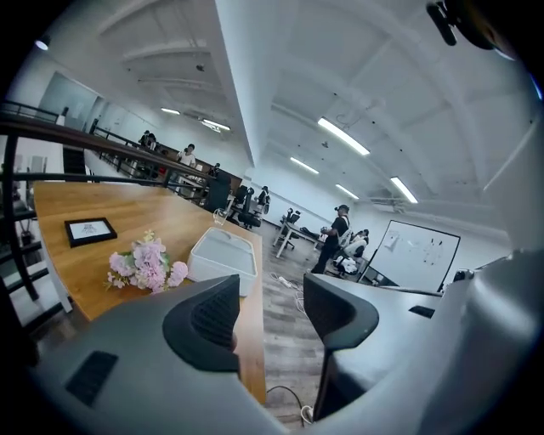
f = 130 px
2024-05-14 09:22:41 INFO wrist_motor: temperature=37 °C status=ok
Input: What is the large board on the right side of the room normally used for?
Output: It is used for writing or drawing on with markers that can be wiped off.
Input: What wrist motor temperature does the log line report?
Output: 37 °C
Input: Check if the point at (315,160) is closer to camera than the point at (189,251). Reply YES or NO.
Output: NO
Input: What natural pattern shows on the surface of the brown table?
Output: Woodgrain
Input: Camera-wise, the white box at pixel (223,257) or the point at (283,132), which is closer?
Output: white box at pixel (223,257)
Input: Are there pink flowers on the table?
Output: Yes, there are.
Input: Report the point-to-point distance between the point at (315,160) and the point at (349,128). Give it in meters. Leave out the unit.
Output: 2.32
